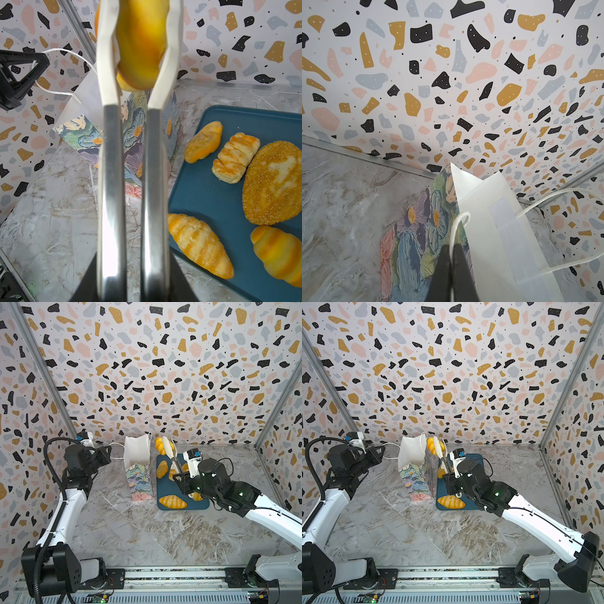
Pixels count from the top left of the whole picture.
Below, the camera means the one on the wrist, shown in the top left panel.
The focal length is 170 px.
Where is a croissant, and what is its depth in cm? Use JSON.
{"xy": [199, 244], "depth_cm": 30.1}
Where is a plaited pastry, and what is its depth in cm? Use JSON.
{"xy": [235, 156], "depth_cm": 35.5}
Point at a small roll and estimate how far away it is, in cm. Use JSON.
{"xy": [204, 141], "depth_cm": 40.2}
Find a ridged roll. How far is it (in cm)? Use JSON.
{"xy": [286, 256], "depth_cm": 25.4}
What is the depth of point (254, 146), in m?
0.36
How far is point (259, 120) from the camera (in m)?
0.42
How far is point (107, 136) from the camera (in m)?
0.07
